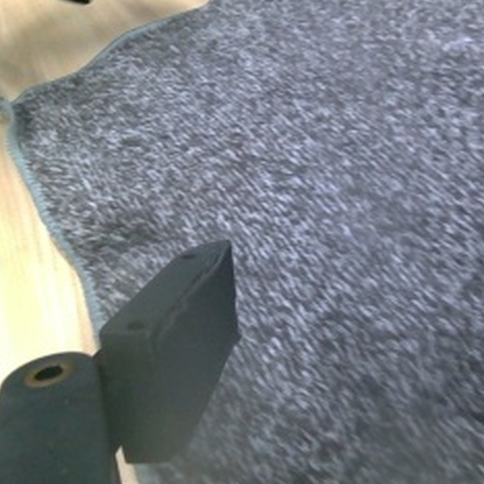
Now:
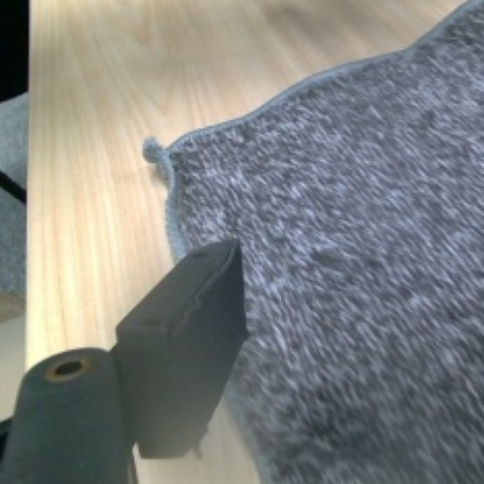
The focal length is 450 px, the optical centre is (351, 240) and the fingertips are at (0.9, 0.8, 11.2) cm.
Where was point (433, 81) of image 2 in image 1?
[219, 22]
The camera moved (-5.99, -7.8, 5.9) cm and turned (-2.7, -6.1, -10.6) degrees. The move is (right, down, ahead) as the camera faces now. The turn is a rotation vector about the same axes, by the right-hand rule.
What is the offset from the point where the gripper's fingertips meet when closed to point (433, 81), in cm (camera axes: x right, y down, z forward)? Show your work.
Match in image 1: (219, 22)
Lens distortion: small
With the camera's turn undone = (219, 22) rotated by (2.7, 6.1, 10.6) degrees = (311, -16)
Disparity in x = 311 - 433 = -122 px
Pixels from centre = 311 - 351 = -40 px
Depth = (focal length × move right - pixels from centre × move ahead) / disparity = (450 × (-5.99) - (-40) × 5.9) / (-122) = (-2695.5 - (-236)) / (-122) = -2459.5 / (-122) = 20.2 cm
Right of the camera = (x - centre x) × depth / focal length = (433 - 351) × 20.2 / 450 = 3.7 cm
Down from the camera = (y - centre y) × depth / focal length = (81 - 240) × 20.2 / 450 = -7.1 cm
Offset = (right, down, depth) - fingertips = (3.7, -7.1, 20.2) - (0.9, 0.8, 11.2) = (2.8, -7.9, 9.0) cm
Between the fingers? no
